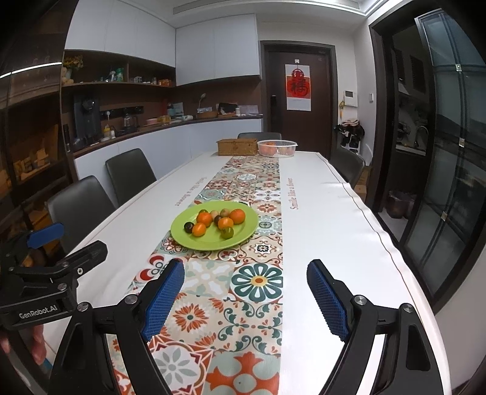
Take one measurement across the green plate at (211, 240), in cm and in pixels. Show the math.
Real size ≈ 22.0 cm
Edge pixels: (171, 236), (257, 214)
Size in pixels = √((257 - 171)² + (236 - 214)²) = 89 px
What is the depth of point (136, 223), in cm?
50.8
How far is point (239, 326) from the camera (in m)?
0.240
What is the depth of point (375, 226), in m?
0.432
